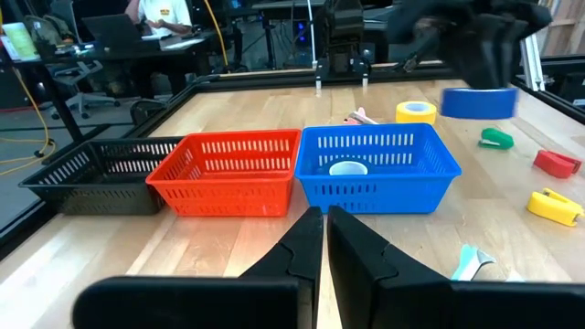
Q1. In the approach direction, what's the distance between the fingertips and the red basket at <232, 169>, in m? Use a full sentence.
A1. To be level with the red basket at <232, 169>, the gripper must still advance 0.283 metres.

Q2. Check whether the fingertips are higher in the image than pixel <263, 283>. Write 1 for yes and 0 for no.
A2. 1.

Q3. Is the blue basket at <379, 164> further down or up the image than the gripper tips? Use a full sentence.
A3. In the image, the blue basket at <379, 164> appears further up.

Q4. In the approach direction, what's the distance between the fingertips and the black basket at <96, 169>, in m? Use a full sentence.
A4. To be level with the black basket at <96, 169>, the gripper must still advance 0.296 metres.

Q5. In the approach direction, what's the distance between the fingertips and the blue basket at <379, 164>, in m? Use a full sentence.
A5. To be level with the blue basket at <379, 164>, the gripper must still advance 0.266 metres.

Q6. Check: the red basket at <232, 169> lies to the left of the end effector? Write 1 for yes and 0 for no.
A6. 1

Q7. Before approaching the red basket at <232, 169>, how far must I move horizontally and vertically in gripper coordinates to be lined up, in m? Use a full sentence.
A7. The sideways and vertical offset from the gripper's axis to the red basket at <232, 169> is 0.097 metres left and 0.085 metres down.

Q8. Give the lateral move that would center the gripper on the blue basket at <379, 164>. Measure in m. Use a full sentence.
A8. Lining my fingers up with the blue basket at <379, 164> takes a sideways move of 0.098 metres right.

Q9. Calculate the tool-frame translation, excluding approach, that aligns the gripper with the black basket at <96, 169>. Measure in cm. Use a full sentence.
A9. To line the gripper up with the black basket at <96, 169> in its own frame, it should move 29.6 centimetres left and 9.0 centimetres down.

